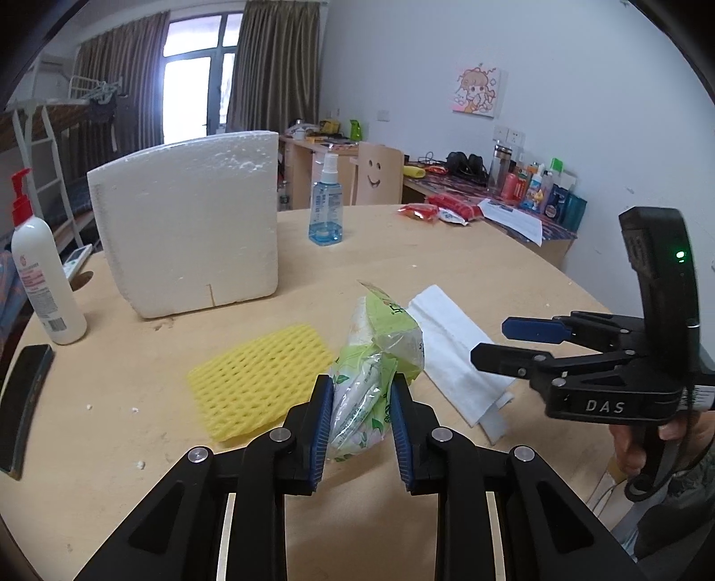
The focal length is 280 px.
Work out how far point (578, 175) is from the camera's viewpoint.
74 cm
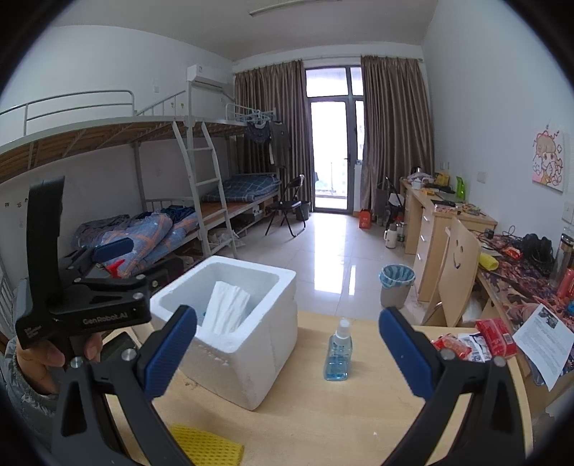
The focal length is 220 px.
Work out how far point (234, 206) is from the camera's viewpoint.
277 cm
